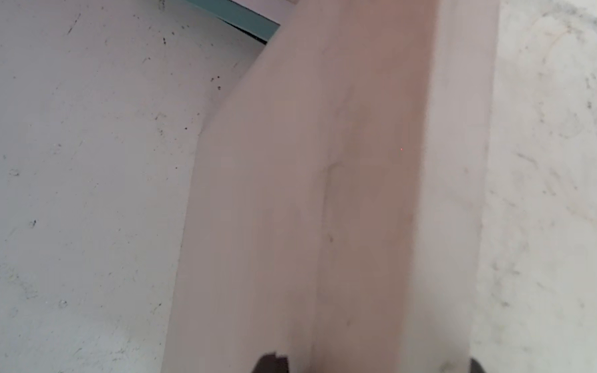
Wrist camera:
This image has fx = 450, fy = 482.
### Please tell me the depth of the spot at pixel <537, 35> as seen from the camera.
The camera is 0.122 metres from the spot at pixel <537, 35>.

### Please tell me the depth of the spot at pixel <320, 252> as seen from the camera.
The camera is 0.098 metres from the spot at pixel <320, 252>.

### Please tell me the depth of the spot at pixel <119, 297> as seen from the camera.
The camera is 0.301 metres from the spot at pixel <119, 297>.

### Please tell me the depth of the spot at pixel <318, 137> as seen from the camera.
The camera is 0.110 metres from the spot at pixel <318, 137>.

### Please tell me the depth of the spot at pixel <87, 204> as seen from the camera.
The camera is 0.301 metres from the spot at pixel <87, 204>.

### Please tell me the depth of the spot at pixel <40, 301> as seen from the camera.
The camera is 0.289 metres from the spot at pixel <40, 301>.

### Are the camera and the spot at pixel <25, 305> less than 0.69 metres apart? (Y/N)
Y

